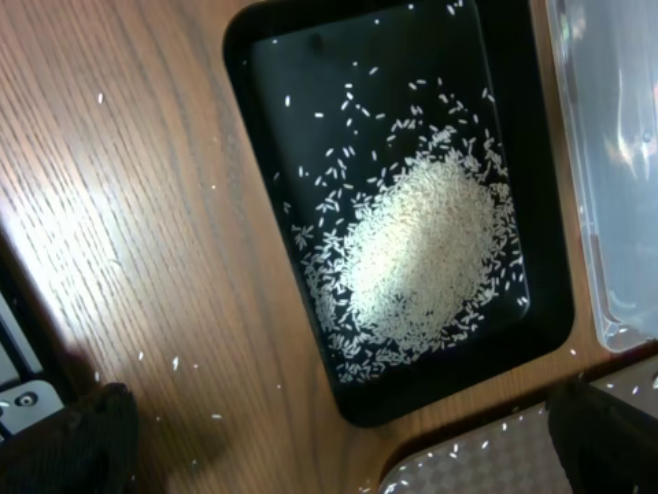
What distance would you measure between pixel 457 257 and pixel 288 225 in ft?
0.423

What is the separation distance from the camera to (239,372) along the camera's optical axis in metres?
0.319

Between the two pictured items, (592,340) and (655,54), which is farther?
(592,340)

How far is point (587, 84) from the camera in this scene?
0.308m

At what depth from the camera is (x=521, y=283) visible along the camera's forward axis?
350 millimetres

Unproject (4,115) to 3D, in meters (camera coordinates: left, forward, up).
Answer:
(0.186, 0.257, 0.075)

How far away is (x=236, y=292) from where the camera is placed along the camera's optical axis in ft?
1.007

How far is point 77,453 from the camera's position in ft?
0.251

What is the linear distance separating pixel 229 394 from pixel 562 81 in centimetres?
33.2

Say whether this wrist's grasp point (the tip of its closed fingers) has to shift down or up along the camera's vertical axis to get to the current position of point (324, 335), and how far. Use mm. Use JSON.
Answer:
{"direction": "down", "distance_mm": 30}

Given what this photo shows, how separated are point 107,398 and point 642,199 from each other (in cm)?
33.3

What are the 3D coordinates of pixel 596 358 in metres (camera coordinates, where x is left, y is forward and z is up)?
(-0.237, 0.385, -0.099)

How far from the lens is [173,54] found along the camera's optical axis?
0.881 feet

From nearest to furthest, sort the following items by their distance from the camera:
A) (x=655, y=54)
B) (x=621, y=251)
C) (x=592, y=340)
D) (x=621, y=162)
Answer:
(x=655, y=54) < (x=621, y=162) < (x=621, y=251) < (x=592, y=340)

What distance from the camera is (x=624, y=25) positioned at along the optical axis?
0.266m

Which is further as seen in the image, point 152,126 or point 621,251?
point 621,251

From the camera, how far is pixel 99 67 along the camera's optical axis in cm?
26.2

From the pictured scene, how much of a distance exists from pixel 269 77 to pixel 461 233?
174 mm

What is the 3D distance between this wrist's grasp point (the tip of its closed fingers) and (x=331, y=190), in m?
0.219

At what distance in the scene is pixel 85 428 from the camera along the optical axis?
0.256ft

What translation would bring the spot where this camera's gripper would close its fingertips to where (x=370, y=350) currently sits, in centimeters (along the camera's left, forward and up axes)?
(-3.0, 23.9, -4.4)

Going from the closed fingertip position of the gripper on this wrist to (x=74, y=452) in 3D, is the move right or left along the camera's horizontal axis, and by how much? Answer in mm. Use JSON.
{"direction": "left", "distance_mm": 44}

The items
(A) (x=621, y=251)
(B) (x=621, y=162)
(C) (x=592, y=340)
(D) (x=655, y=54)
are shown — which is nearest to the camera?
(D) (x=655, y=54)

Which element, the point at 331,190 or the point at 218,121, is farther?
the point at 331,190

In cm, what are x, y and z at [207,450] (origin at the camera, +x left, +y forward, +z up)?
(8.9, 32.7, -14.9)

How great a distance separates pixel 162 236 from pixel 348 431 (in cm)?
20.4

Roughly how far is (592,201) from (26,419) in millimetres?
415
